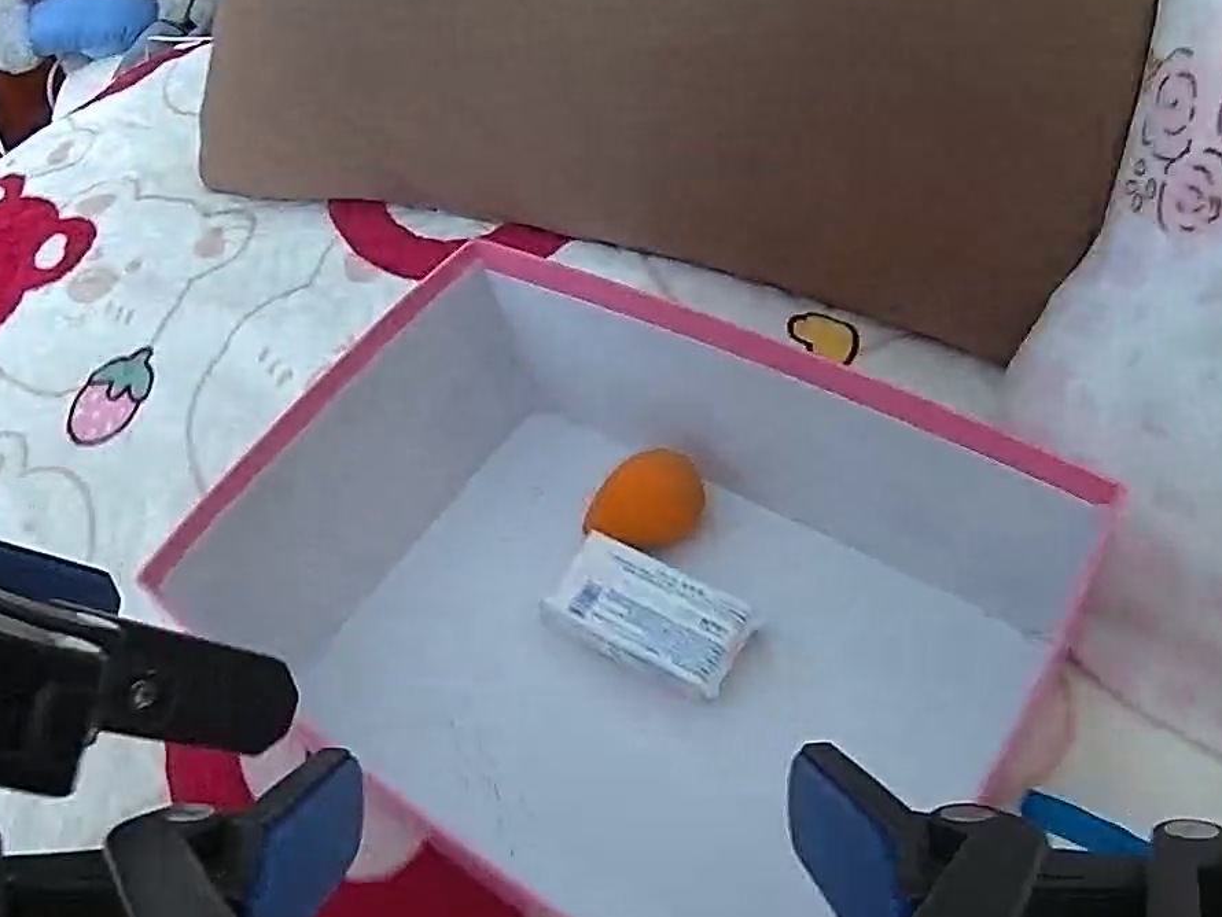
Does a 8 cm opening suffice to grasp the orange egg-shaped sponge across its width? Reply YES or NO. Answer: YES.
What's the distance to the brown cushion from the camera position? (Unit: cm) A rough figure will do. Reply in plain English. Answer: It's about 37 cm away.
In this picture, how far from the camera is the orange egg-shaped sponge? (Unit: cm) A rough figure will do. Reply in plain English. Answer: It's roughly 41 cm from the lens.
